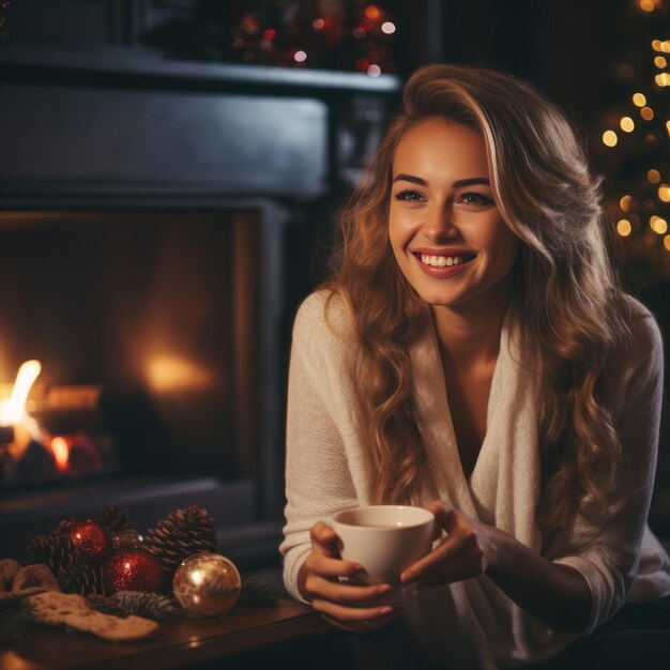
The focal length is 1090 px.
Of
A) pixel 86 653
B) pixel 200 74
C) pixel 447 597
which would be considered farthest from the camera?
pixel 200 74

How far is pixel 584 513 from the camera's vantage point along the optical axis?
1496 mm

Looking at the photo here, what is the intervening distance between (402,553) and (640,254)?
2.00 metres

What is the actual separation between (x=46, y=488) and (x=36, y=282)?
48cm

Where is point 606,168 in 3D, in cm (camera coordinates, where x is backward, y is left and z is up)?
(-299, -74, 46)

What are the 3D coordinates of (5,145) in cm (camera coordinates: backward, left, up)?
(-229, 69, 40)

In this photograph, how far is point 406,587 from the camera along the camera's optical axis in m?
1.14

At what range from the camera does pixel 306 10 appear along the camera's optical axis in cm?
274

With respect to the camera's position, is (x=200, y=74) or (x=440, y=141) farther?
(x=200, y=74)

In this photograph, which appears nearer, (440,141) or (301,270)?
(440,141)

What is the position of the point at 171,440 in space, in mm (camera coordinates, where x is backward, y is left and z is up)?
(-2842, 426, -275)

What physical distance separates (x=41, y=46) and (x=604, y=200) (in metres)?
1.54

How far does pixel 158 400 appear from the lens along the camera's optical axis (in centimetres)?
281

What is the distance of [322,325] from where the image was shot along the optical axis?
5.11ft

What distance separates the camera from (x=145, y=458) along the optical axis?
281 cm

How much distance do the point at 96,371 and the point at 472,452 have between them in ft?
4.38

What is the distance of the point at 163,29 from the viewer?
2.55 m

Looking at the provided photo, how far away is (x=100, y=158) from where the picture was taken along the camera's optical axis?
95.3 inches

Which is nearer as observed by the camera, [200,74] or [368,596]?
[368,596]

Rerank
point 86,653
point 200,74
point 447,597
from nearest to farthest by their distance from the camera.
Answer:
point 86,653 → point 447,597 → point 200,74

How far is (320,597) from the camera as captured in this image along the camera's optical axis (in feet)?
3.84

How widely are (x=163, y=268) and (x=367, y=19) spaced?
0.83 metres

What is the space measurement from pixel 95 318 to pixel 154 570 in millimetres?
1452
